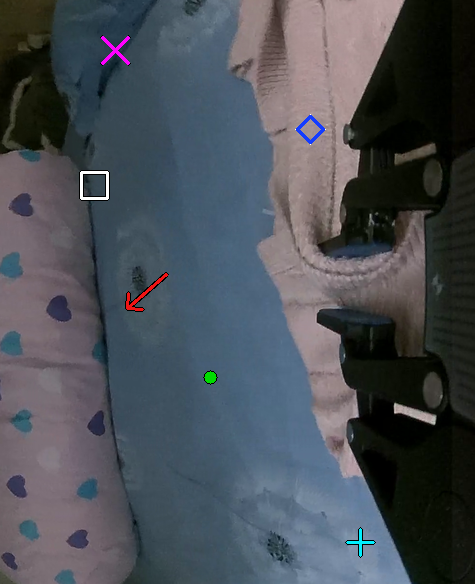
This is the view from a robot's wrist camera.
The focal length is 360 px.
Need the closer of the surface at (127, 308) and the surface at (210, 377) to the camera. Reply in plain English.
In the comparison between the surface at (127, 308) and the surface at (210, 377), the closer to the camera is the surface at (210, 377).
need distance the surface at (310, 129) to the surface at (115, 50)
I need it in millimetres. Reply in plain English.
The surface at (115, 50) lies at a distance from the surface at (310, 129) of about 525 millimetres.
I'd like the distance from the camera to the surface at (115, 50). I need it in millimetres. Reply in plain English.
Looking through the camera, the surface at (115, 50) is about 490 millimetres away.
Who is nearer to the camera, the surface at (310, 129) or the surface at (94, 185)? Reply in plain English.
Between the surface at (94, 185) and the surface at (310, 129), the nearer to the camera turns out to be the surface at (310, 129).
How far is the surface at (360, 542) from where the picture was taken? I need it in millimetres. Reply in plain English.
The z-distance from the camera to the surface at (360, 542) is 196 millimetres.
